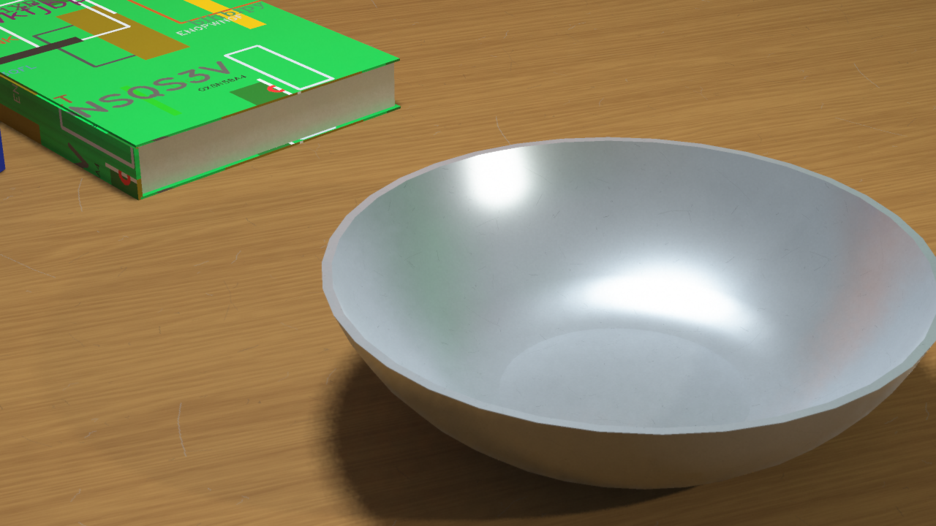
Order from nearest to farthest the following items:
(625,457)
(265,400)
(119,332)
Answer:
(625,457), (265,400), (119,332)

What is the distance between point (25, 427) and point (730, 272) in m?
0.231

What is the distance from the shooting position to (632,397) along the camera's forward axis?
0.545 metres

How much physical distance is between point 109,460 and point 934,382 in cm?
25.6

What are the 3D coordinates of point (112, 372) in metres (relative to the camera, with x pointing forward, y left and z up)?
(0.564, 0.112, -0.035)

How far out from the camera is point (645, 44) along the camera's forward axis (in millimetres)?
820

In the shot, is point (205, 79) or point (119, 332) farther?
point (205, 79)

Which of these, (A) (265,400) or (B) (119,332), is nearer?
(A) (265,400)

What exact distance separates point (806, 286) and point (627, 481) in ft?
0.423

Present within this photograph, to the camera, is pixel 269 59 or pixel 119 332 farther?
pixel 269 59

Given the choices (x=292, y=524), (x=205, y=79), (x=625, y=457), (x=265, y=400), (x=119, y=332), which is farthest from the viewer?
(x=205, y=79)

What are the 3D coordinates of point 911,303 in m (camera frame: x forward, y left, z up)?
(0.527, -0.131, -0.012)

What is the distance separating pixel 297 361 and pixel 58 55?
0.241 metres

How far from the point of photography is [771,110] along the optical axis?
2.468 feet

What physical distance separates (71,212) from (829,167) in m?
0.294

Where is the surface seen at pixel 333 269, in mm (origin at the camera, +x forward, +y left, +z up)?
(524, 40, -2)

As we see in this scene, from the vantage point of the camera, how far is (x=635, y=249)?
0.600m

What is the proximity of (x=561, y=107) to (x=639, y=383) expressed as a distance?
0.749 feet

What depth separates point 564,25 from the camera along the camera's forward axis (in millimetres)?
842

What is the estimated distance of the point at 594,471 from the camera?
467 mm

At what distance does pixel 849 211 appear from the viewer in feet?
1.866

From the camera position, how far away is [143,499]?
1.654 ft

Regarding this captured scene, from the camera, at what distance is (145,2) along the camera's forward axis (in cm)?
80.2
